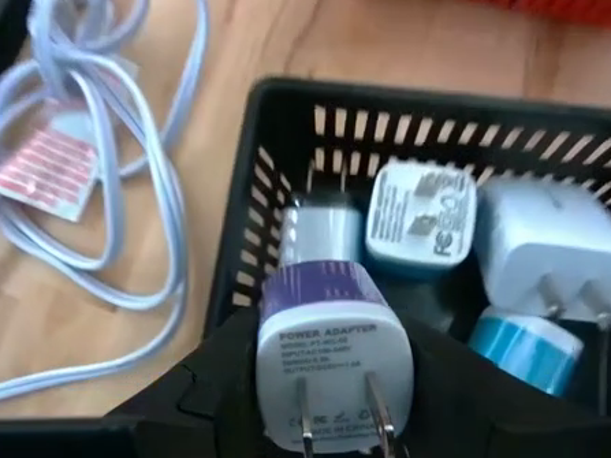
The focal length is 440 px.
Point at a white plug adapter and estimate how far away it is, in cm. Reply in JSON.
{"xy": [335, 353], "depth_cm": 7.7}
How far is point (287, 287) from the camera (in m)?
0.09
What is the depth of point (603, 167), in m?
0.15
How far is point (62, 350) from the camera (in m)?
0.20
